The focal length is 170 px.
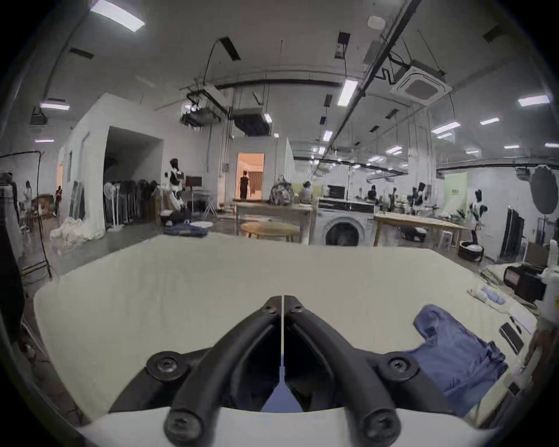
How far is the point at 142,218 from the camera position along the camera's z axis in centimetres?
362.1

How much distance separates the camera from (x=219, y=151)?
5.638 m

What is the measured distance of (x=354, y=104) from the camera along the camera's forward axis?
3610mm

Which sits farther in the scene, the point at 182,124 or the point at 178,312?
the point at 182,124

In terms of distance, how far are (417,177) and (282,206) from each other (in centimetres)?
649.9

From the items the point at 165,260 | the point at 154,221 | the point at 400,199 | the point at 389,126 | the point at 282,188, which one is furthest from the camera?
the point at 389,126

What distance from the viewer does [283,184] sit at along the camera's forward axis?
1.781 m

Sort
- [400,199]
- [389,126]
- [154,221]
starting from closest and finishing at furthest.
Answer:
[154,221] < [400,199] < [389,126]

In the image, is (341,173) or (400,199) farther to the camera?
(341,173)

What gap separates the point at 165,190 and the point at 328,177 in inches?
295.17

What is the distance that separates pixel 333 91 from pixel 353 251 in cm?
720.7

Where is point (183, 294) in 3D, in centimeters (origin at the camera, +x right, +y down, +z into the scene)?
(-29.4, 21.5, 42.5)

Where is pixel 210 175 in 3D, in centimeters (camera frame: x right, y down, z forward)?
(-265.2, -183.9, 579.7)

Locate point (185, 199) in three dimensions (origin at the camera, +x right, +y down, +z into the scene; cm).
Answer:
(-320.4, -83.4, 505.5)

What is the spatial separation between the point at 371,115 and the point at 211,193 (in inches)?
328.38

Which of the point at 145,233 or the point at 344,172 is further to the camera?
the point at 344,172

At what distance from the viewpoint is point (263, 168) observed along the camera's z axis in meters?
6.381

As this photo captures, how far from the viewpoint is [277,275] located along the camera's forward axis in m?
0.629

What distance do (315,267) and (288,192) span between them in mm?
1174

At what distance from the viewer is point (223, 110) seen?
4725 mm

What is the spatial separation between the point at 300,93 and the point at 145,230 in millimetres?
7366

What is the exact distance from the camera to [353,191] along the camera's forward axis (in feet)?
26.479

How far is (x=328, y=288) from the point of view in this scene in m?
0.553
